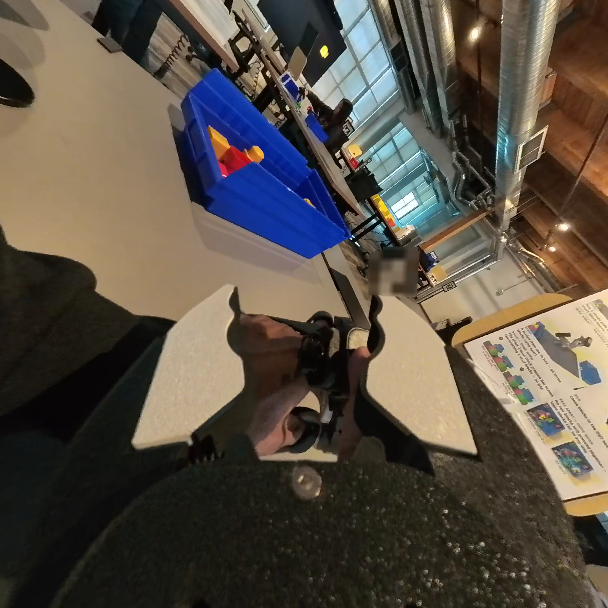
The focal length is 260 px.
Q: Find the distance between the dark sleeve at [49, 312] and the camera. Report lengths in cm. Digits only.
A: 10.3
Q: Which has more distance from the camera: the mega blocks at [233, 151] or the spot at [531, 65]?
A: spot at [531, 65]
